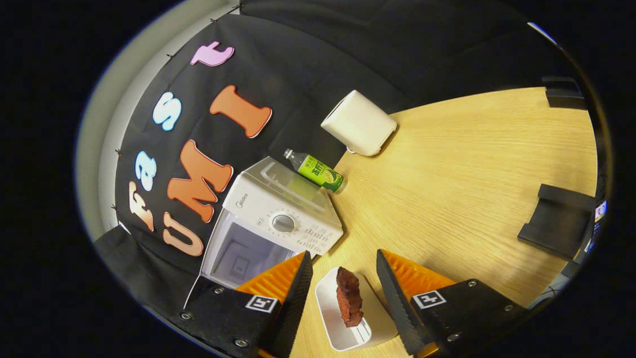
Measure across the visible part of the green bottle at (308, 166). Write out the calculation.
Actual size ≈ 18.6 cm
Opposite edges: (285, 151), (340, 187)
Apparent size = √((340 - 285)² + (187 - 151)²) = 66 px
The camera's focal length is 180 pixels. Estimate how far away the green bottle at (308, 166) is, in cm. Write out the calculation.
Depth = focal length · actual size / apparent size = 180 · 18.6 / 66 = 50.7 cm
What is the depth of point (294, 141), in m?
0.719
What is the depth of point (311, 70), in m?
0.674
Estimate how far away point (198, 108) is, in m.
0.586
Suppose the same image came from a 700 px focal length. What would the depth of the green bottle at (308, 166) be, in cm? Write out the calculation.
Depth = focal length · actual size / apparent size = 700 · 18.6 / 66 = 197.3 cm
